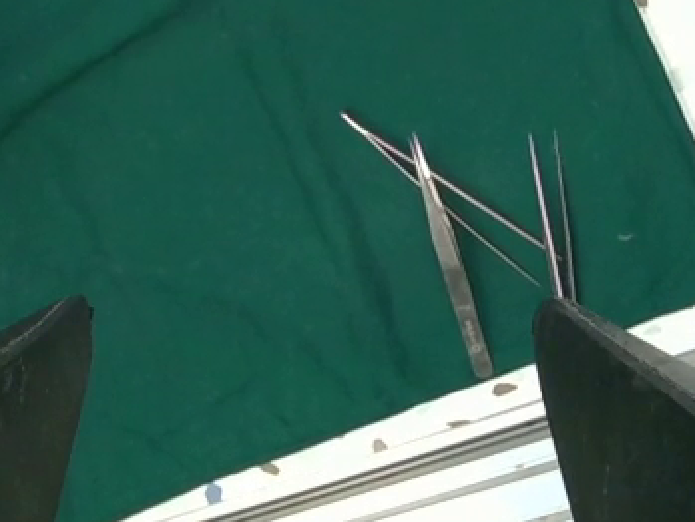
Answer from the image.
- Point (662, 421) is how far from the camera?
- About 9.8 centimeters.
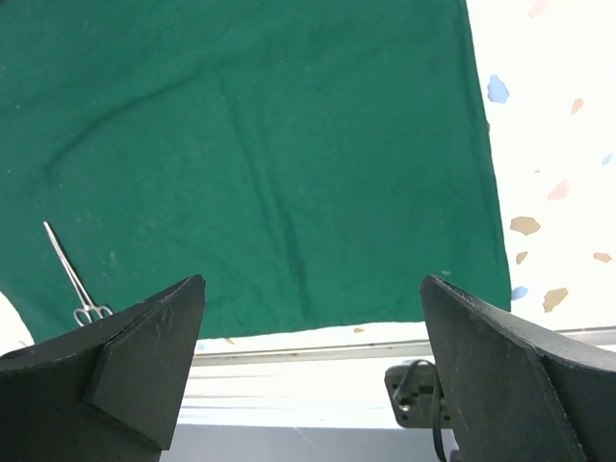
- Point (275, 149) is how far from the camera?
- About 30.6 centimeters.
